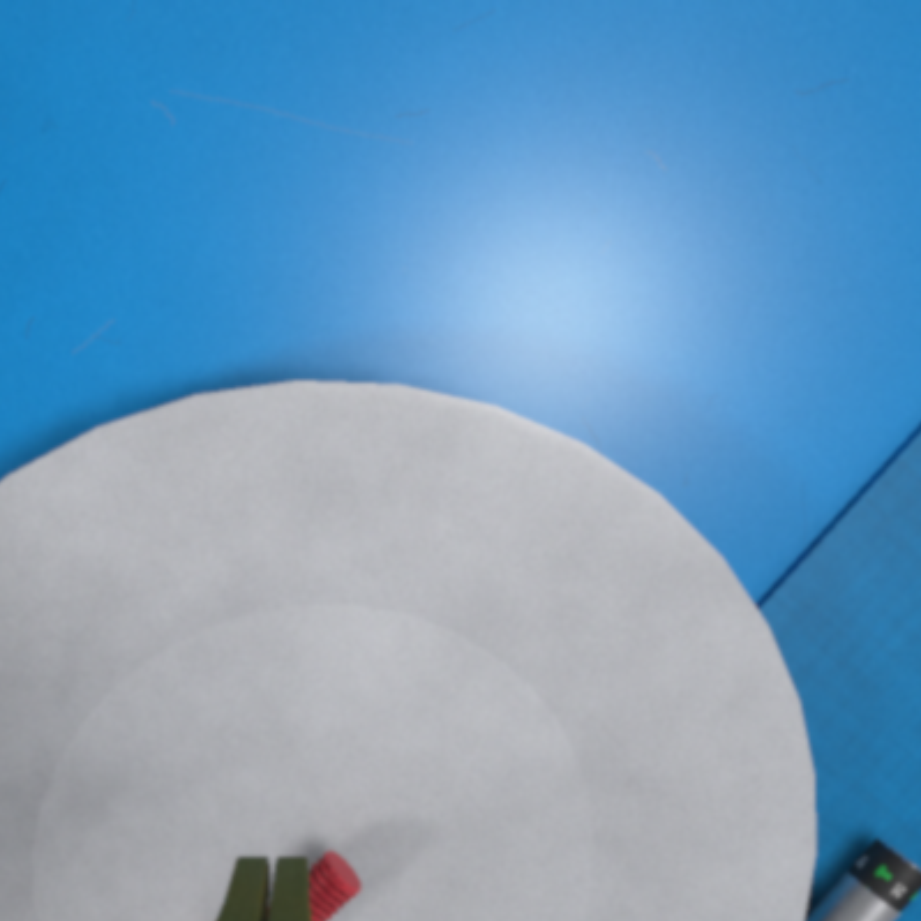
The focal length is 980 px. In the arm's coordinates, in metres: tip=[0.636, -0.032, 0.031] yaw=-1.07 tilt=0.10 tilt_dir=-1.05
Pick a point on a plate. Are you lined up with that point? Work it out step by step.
Plate: at (310, 705)
Going straight down, the gripper lands at: (261, 692)
Offset right in the image ~ 0.011 m
Offset up in the image ~ -0.004 m
Image right, in the arm's axes = (cos(yaw), sin(yaw)) = (cos(-1.07), sin(-1.07)) = (0.480, -0.877)
Image up, in the arm's axes = (-sin(yaw), cos(yaw)) = (0.877, 0.480)
Move = offset right * image right + offset up * image up = 0.011 * (0.480, -0.877) + (-0.004) * (0.877, 0.480) = (0.002, -0.012) m
Goal = tip + move = (0.636, -0.032) + (0.002, -0.012) = (0.638, -0.044) m
Length of the move = sqrt(0.002**2 + (-0.012)**2) = 0.012 m
Lined up (within 0.02 m)? 0.012 < 0.02, so yes
